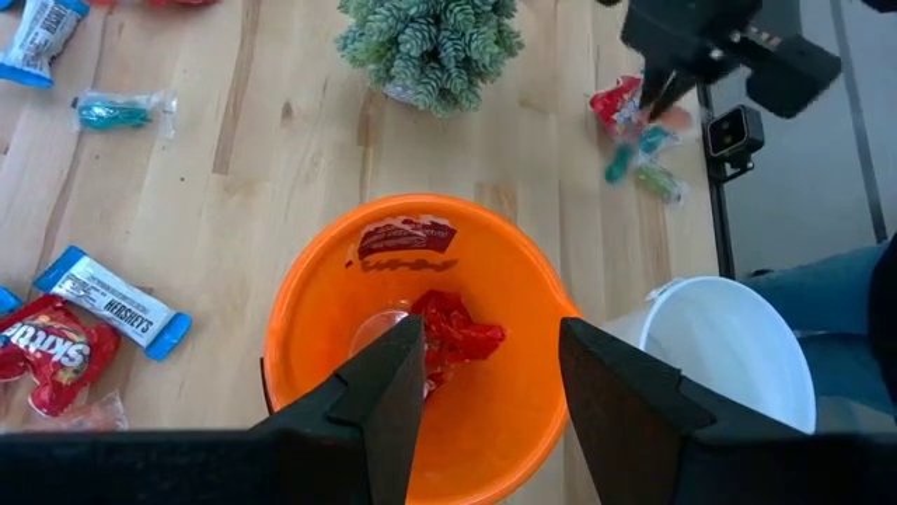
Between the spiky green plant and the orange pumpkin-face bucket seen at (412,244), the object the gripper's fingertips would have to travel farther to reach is the spiky green plant.
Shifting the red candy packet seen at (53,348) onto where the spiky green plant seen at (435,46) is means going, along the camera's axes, 233 millimetres to the right, 207 millimetres up and 49 millimetres forward.
